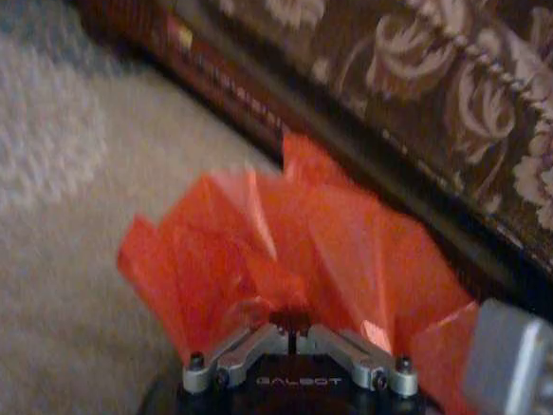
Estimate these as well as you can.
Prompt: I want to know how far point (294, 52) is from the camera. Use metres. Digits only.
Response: 0.560

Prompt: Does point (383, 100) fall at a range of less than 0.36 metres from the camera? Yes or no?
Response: no

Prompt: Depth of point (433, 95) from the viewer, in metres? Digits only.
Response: 0.554

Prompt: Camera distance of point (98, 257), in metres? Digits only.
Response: 0.488

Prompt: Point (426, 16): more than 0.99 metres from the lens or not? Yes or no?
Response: no

